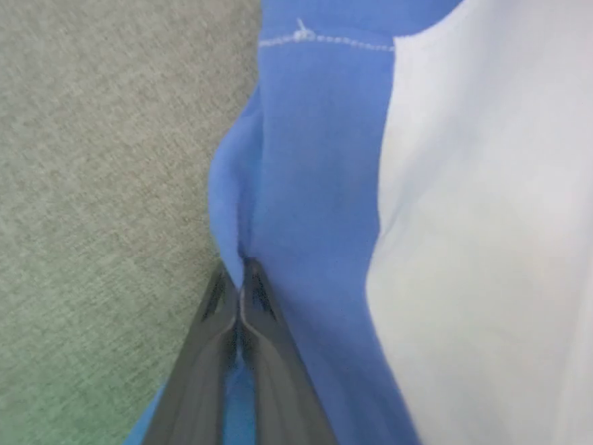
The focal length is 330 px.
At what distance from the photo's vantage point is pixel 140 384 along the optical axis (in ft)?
0.281

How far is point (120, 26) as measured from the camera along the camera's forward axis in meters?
0.106

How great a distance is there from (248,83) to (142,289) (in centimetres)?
7.2

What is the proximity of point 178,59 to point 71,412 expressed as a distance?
4.37 inches

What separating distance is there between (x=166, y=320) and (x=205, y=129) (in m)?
0.059

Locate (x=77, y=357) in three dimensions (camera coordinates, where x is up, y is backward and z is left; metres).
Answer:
(-0.037, -0.083, 0.060)

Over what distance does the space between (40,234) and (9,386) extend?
0.139ft

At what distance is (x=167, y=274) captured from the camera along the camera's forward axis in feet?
0.301

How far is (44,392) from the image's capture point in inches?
3.16

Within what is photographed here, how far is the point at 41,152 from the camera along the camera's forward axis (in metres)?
0.093

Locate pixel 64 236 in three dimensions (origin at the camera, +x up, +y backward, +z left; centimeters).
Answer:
(-0.4, -8.9, 6.7)

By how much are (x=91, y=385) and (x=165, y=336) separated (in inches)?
0.92

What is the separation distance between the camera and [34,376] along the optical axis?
0.264 feet

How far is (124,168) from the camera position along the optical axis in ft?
0.314

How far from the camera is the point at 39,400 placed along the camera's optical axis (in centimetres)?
8.0

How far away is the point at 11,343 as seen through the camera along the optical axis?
8.1cm

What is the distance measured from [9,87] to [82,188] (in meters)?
0.045

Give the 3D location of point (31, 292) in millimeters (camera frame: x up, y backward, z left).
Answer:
(-20, -84, 75)
